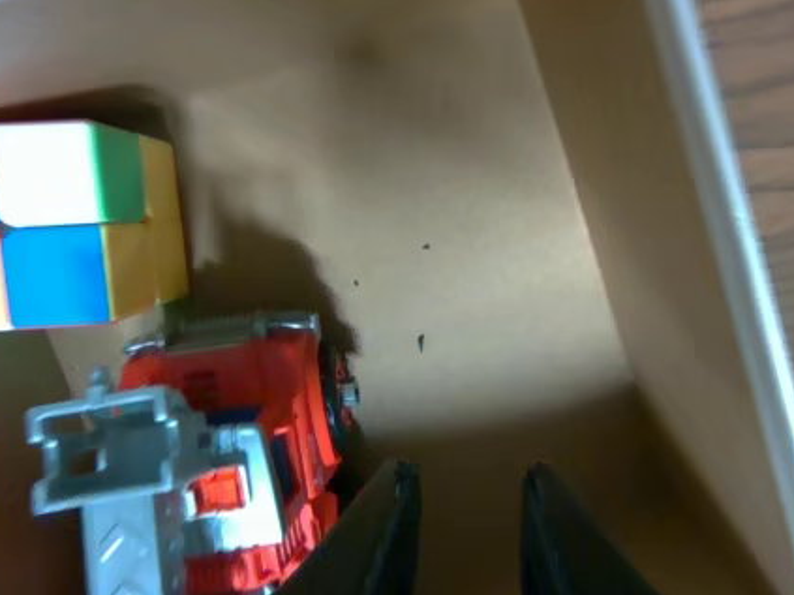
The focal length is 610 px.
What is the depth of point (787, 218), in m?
0.21
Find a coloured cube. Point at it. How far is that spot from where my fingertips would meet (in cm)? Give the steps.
Where the fingertips would meet: at (452, 492), depth ≈ 9.5 cm
Coloured cube: at (34, 218), depth ≈ 14.5 cm
Forward = object depth − fingertip depth = 14.5 − 9.5 = 5.0 cm
Right of the fingertips ≈ -10.1 cm
Down from the fingertips ≈ -4.8 cm
Distance = √(forward² + right² + down²) = √(5.0² + (-10.1)² + (-4.8)²) = 12.2 cm
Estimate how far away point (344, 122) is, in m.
0.20
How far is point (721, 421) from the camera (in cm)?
13.6
